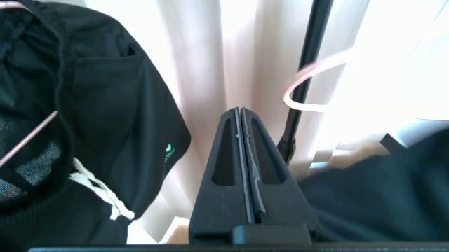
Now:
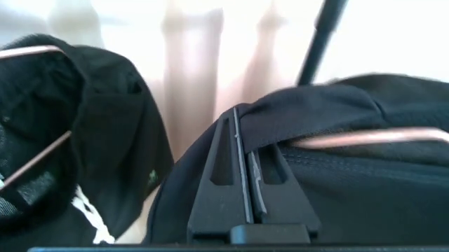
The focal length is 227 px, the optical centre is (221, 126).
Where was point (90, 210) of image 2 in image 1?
[98, 185]
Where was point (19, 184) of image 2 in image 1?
[18, 164]
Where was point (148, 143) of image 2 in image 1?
[155, 113]
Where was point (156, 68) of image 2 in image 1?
[155, 34]
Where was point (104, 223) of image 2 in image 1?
[119, 199]
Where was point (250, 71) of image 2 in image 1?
[258, 23]
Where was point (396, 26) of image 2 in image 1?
out of view
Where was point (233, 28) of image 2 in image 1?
out of view
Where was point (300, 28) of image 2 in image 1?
out of view
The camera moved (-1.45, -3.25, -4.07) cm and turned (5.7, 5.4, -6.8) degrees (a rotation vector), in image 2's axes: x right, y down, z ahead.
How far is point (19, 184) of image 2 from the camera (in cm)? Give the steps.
In image 1: (18, 164)
Lens distortion: small
With the camera's turn undone = (18, 164) rotated by (-5.7, -5.4, 6.8) degrees = (-33, 164)
Disparity in x = -33 − 19 = -52 px
Pixels from centre = -33 − 221 = -254 px
Depth = (focal length × move right − pixels from centre × move ahead) / disparity = (227 × (-1.45) − (-254) × (-4.07)) / (-52) = (-329.15 − 1033.78) / (-52) = -1362.93 / (-52) = 26.2 cm
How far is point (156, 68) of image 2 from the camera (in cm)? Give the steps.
In image 1: (155, 34)
Lens distortion: small
With the camera's turn undone = (155, 34) rotated by (-5.7, -5.4, 6.8) degrees = (144, 49)
Disparity in y = 49 − 68 = -19 px
Pixels from centre = 49 − 126 = -77 px
Depth = (focal length × move down − pixels from centre × move ahead) / disparity = (227 × (-3.25) − (-77) × (-4.07)) / (-19) = (-737.75 − 313.39) / (-19) = -1051.14 / (-19) = 55.3 cm
